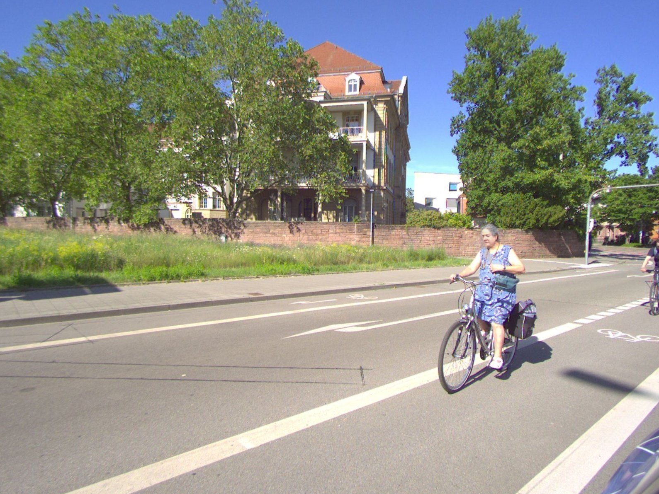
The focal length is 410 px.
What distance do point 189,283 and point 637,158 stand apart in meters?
33.6

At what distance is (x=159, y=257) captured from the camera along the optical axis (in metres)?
13.2

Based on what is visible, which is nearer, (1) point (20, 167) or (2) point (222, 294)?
(2) point (222, 294)

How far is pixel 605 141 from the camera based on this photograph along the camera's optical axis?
108 ft

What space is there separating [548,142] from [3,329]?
35.0 meters

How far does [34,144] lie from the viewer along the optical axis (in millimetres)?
30893

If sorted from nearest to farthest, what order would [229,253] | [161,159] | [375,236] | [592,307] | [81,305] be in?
1. [81,305]
2. [592,307]
3. [229,253]
4. [161,159]
5. [375,236]

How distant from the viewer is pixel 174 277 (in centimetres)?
1181

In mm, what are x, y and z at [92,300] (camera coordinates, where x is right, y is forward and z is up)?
(-5020, 8604, -1093)

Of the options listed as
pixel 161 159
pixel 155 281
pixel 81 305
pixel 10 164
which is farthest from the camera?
pixel 10 164

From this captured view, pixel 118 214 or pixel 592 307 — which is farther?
pixel 118 214

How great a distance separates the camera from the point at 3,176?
137ft

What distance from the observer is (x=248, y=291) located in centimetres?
1068

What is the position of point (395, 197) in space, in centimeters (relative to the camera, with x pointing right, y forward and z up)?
(849, 5367, 614)

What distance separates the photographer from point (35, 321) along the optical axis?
23.5 feet

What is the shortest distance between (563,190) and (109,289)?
1447 inches

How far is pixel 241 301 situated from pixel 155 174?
2227 cm

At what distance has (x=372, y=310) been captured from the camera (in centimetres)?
890

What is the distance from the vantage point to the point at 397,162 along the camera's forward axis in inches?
2118

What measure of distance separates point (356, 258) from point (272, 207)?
2551 cm

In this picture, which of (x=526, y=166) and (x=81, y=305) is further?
(x=526, y=166)

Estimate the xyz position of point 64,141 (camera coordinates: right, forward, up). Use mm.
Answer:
(-20755, 31580, 7927)

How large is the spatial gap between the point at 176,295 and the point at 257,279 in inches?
143
